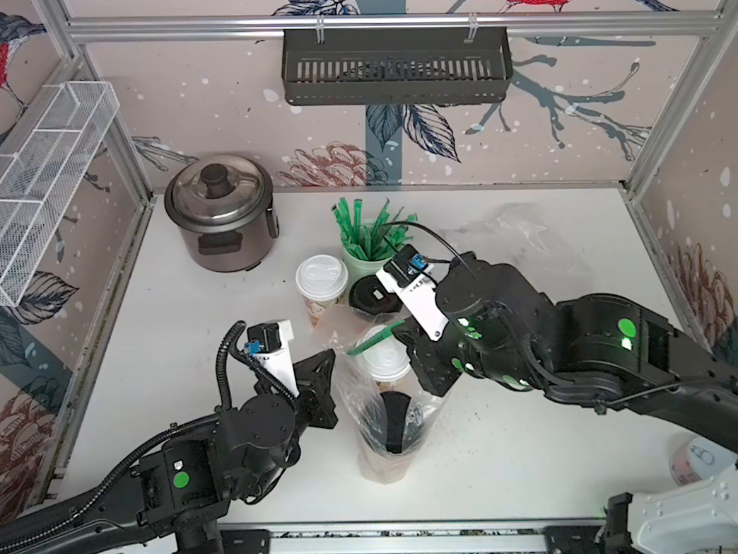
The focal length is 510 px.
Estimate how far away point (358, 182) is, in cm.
127.8
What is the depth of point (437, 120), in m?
1.153
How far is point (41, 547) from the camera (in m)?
0.467
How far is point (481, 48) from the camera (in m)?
0.933
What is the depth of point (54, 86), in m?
0.906
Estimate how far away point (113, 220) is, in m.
1.194
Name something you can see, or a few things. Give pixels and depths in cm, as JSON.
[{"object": "black hanging wire basket", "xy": [324, 66], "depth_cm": 96.1}, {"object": "silver rice cooker", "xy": [225, 217], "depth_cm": 94.5}]
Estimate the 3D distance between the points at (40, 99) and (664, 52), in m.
1.154
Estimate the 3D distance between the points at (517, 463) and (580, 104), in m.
0.741
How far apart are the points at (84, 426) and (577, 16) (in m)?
1.147
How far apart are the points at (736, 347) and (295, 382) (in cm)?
82.4
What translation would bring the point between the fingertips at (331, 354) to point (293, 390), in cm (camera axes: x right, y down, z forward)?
-4.2, 2.2, -8.7
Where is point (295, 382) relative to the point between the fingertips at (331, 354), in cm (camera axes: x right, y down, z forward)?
-3.8, 0.9, -10.0
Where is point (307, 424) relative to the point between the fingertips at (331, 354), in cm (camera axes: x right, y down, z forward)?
-2.4, 6.0, -9.5
